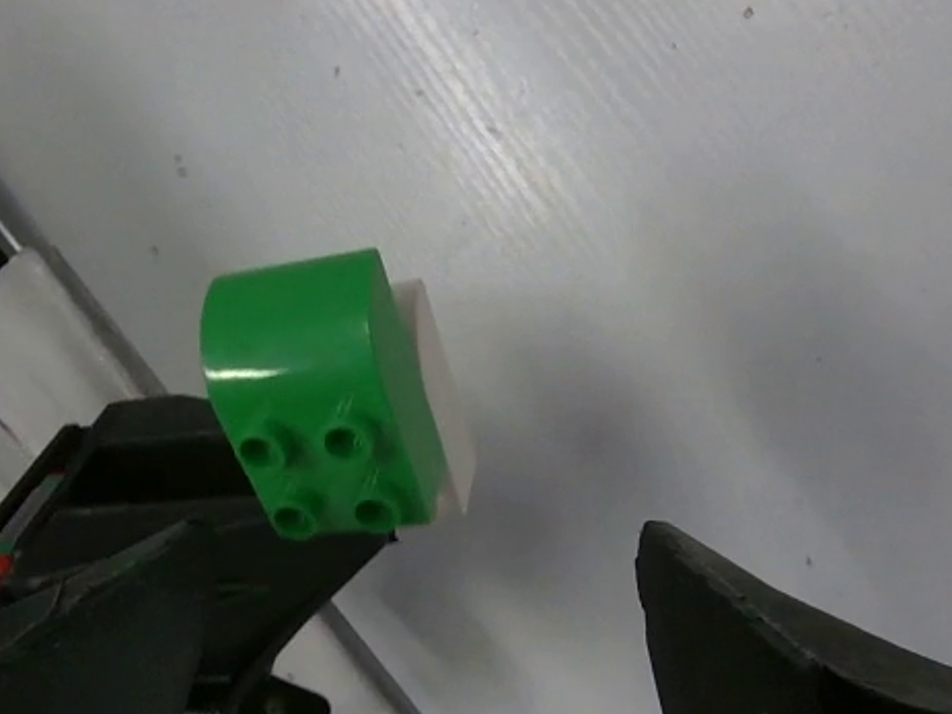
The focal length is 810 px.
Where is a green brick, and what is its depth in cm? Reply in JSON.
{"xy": [309, 359], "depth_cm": 13.3}
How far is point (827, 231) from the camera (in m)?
0.253
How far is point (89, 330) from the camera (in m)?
0.384
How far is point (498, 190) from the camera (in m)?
0.289
